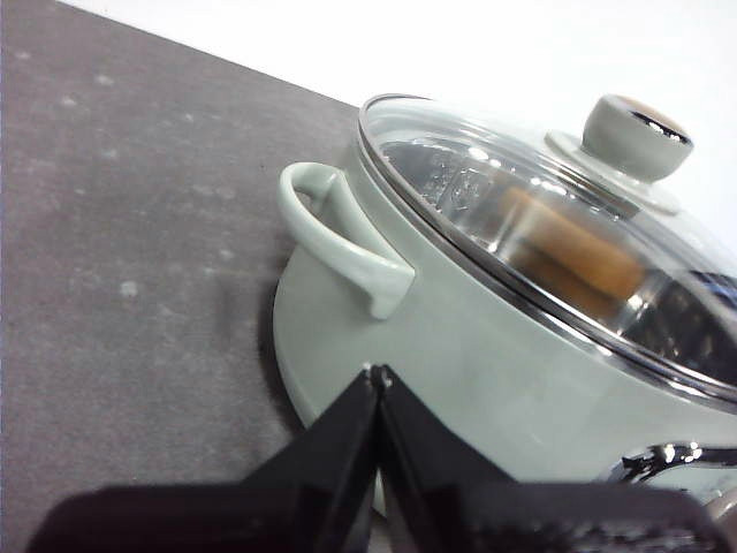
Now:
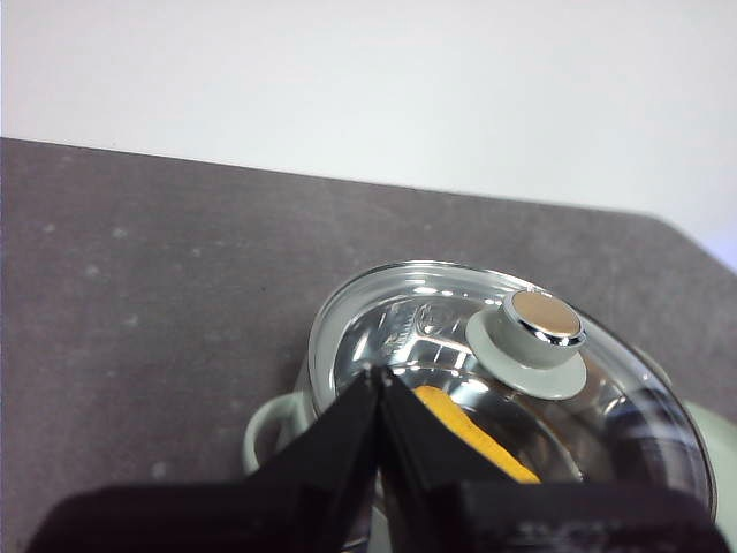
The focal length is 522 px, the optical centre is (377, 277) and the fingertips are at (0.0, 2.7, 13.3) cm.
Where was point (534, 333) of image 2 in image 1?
[647, 122]
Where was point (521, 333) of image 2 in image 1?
[629, 122]
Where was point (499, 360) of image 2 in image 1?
[589, 162]
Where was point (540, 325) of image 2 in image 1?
[652, 117]
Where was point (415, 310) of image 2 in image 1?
[453, 170]
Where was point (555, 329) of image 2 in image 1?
[666, 124]
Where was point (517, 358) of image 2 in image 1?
[611, 162]
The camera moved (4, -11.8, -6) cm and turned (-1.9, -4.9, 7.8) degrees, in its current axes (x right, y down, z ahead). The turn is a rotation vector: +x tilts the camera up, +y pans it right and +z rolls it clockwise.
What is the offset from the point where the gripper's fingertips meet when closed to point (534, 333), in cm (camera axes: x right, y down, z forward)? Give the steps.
In image 1: (647, 122)
Lens distortion: small
With the camera's turn undone = (647, 122) rotated by (1.9, 4.9, -7.8) degrees = (683, 54)
Parallax in y = 54 − 333 = -279 px
Pixels from centre = 54 − 277 = -223 px
Depth = (focal length × move down − pixels from centre × move ahead) / parallax = (522 × (-11.8) − (-223) × (-6)) / (-279) = (-6159.6 − 1338) / (-279) = -7497.6 / (-279) = 26.9 cm
Right of the camera = (x − centre x) × depth / focal length = (534 − 377) × 26.9 / 522 = 8.1 cm
Down from the camera = (y − centre y) × depth / focal length = (333 − 277) × 26.9 / 522 = 2.9 cm
Offset = (right, down, depth) − fingertips = (8.1, 2.9, 26.9) − (0.0, 2.7, 13.3) = (8.1, 0.2, 13.6) cm
Between the fingers? no
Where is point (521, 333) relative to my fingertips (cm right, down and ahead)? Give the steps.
In image 1: (629, 122)
Lens distortion: small
With the camera's turn undone = (629, 122) rotated by (1.9, 4.9, -7.8) degrees = (663, 58)
Parallax in y = 58 − 333 = -275 px
Pixels from centre = 58 − 277 = -219 px
Depth = (focal length × move down − pixels from centre × move ahead) / parallax = (522 × (-11.8) − (-219) × (-6)) / (-275) = (-6159.6 − 1314) / (-275) = -7473.6 / (-275) = 27.2 cm
Right of the camera = (x − centre x) × depth / focal length = (521 − 377) × 27.2 / 522 = 7.5 cm
Down from the camera = (y − centre y) × depth / focal length = (333 − 277) × 27.2 / 522 = 2.9 cm
Offset = (right, down, depth) − fingertips = (7.5, 2.9, 27.2) − (0.0, 2.7, 13.3) = (7.5, 0.2, 13.9) cm
Between the fingers? no
